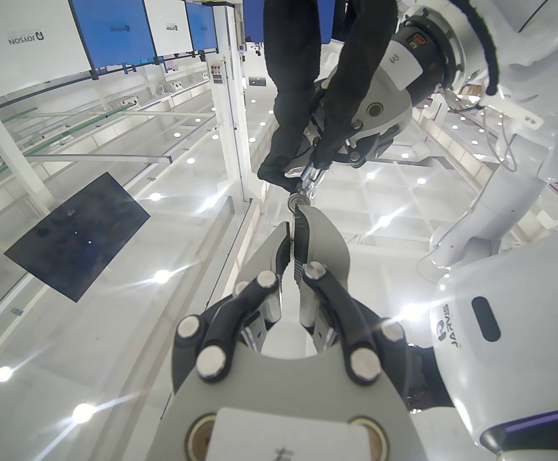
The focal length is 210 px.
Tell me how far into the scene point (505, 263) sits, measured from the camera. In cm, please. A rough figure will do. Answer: 29 cm
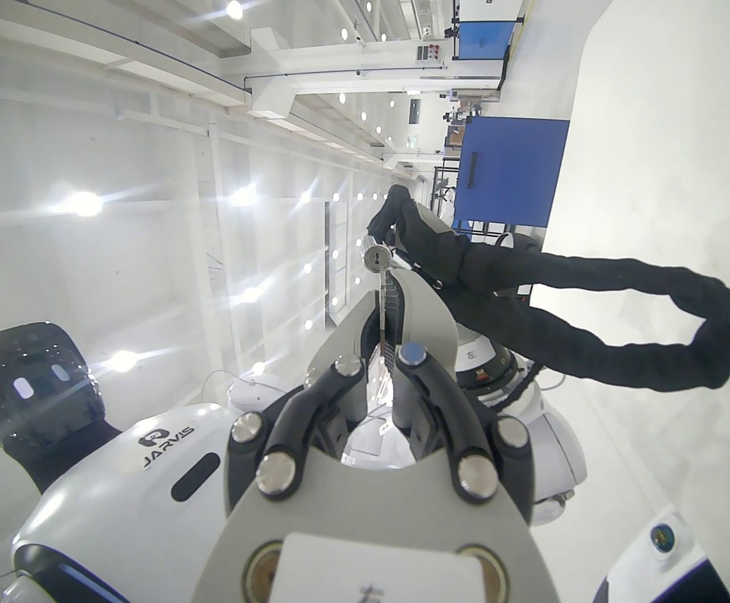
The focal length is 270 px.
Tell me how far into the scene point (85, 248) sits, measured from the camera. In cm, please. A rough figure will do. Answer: 239 cm
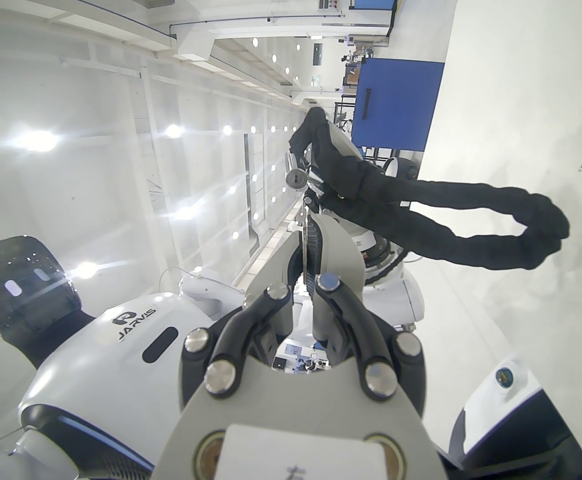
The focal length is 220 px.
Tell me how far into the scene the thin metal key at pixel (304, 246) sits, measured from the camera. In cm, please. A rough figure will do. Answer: 13 cm
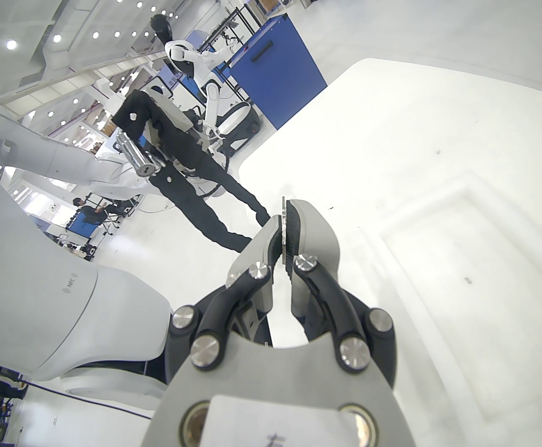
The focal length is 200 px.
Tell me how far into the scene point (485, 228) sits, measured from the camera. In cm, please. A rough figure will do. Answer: 23 cm
